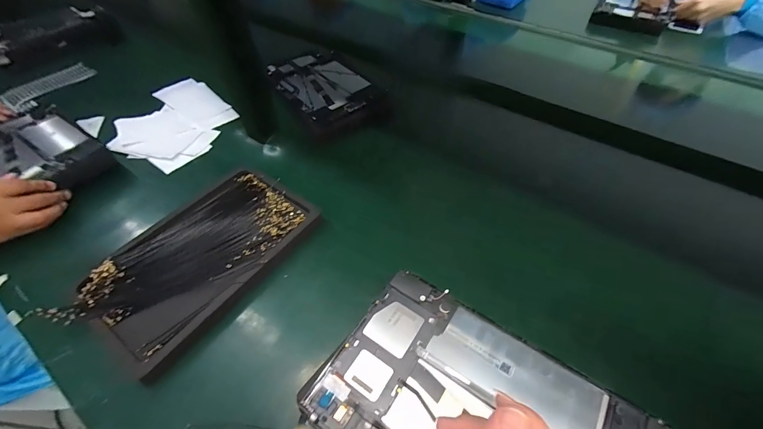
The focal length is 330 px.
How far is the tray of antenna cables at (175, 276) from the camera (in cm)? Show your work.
Endpoints: (35, 312), (318, 211)
Actual span ≈ 36.0 cm
Span in pixels = √((318 - 35)² + (312 - 211)²) = 300 px
Distance = focal length · actual span / span in pixels = 330 · 36.0 / 300 = 39.6 cm
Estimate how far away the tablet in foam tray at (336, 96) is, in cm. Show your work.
Endpoints: (297, 121), (383, 91)
Actual span ≈ 17.1 cm
Span in pixels = √((383 - 297)² + (121 - 91)²) = 91 px
Distance = focal length · actual span / span in pixels = 330 · 17.1 / 91 = 62.0 cm
